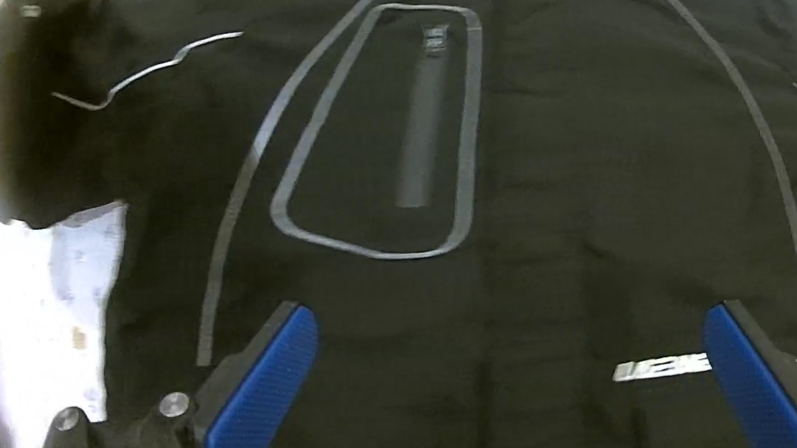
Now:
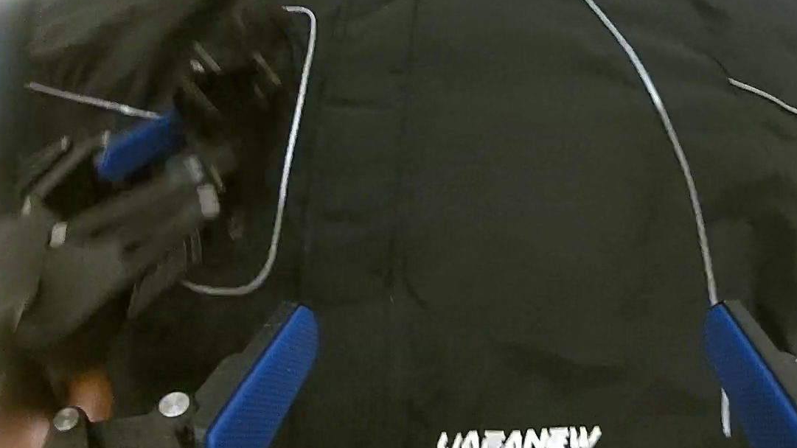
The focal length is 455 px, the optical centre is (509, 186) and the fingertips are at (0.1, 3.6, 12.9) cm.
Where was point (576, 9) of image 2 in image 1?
[682, 27]
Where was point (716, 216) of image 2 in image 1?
out of view
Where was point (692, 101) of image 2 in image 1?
[774, 101]
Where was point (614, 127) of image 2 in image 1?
[724, 120]
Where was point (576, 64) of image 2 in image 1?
[689, 71]
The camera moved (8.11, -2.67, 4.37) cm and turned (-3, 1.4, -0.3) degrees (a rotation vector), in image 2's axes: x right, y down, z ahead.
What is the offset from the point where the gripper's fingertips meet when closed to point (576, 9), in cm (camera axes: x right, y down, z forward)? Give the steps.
Match in image 1: (682, 27)
Lens distortion: too large to triangulate
Depth by eye ≈ 24.7 cm
Right of the camera ≈ 3.9 cm
Down from the camera ≈ -10.3 cm
Offset = (right, down, depth) - fingertips = (3.9, -10.3, 24.7) - (0.1, 3.6, 12.9) = (3.8, -13.9, 11.8) cm
Between the fingers? no
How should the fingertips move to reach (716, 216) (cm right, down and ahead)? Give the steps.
Match in image 1: out of view, so can't triangulate
Depth by eye ≈ 22.7 cm
Right of the camera ≈ 11.2 cm
Down from the camera ≈ 1.6 cm
Offset = (right, down, depth) - fingertips = (11.2, 1.6, 22.7) - (0.1, 3.6, 12.9) = (11.1, -2.0, 9.8) cm
Between the fingers? no
